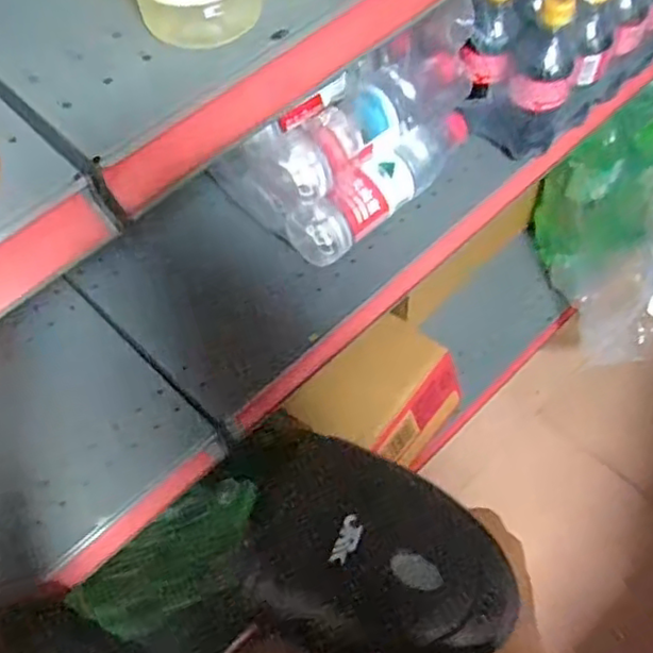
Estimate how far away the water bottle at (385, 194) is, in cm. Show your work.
Endpoints: (296, 251), (461, 115)
Real span: about 21.6 cm
Apparent span = sqrt((461 - 296)^2 + (251 - 115)^2) = 214 px
Focal length: about 680 px
Distance = focal length * real span / apparent span = 680 * 21.6 / 214 = 68.6 cm
